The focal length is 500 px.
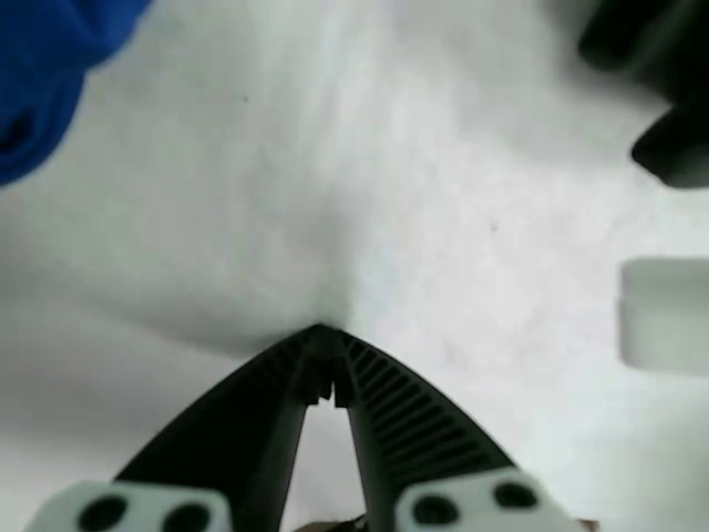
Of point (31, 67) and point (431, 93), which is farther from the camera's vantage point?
point (431, 93)

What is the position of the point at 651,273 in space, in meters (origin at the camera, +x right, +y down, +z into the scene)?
(0.065, 0.002, 0.110)

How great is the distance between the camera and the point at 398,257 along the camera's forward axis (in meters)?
0.102

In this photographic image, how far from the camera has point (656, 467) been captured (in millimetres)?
163

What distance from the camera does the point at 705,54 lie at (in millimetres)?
67

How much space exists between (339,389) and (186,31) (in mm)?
73

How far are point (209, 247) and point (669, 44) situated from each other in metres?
0.081

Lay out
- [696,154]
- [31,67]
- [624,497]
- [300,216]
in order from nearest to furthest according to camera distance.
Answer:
[31,67]
[696,154]
[300,216]
[624,497]

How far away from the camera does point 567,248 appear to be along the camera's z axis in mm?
104

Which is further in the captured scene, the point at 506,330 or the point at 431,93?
the point at 506,330

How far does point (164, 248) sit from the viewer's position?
96 mm

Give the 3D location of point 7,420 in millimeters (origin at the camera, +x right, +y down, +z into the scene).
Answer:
(-86, 38, 124)

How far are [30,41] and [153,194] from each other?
0.137 ft

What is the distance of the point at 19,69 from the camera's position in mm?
50

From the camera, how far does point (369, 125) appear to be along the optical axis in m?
0.084

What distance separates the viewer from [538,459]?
15.4cm

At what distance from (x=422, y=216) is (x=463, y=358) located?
44mm

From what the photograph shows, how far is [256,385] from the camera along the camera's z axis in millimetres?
99

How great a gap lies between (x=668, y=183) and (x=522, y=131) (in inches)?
0.95

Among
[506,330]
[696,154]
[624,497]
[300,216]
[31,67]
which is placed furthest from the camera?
[624,497]

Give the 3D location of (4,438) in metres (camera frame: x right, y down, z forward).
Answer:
(-0.090, 0.044, 0.129)

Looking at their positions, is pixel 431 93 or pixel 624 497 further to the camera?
pixel 624 497

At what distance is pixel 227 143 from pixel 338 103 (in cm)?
2.0
